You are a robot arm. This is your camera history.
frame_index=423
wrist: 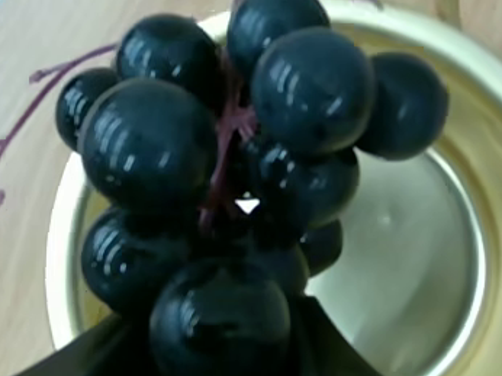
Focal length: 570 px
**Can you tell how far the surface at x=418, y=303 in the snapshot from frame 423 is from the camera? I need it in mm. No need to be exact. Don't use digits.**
Two hundred thirteen millimetres.

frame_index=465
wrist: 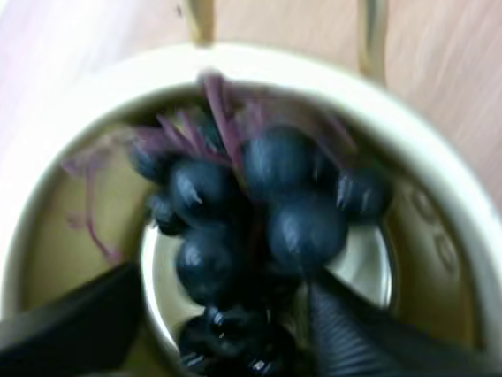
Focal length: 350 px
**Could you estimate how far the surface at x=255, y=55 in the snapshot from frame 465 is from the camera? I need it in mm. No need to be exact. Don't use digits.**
Eighty-five millimetres.

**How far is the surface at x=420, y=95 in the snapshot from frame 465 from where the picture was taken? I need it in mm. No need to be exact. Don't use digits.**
One hundred forty-four millimetres.

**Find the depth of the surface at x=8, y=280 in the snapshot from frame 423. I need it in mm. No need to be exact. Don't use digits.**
Two hundred seventy-one millimetres.

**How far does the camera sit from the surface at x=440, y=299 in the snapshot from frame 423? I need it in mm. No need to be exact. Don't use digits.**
Two hundred ten millimetres.

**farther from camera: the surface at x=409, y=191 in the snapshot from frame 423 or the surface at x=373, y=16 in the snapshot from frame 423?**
The surface at x=409, y=191 in the snapshot from frame 423.

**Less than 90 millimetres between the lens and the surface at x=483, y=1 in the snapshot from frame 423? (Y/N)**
N.

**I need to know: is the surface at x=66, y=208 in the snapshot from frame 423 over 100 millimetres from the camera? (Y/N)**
Y.

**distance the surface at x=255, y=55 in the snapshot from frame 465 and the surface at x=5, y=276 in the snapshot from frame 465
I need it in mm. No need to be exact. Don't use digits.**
One hundred three millimetres.

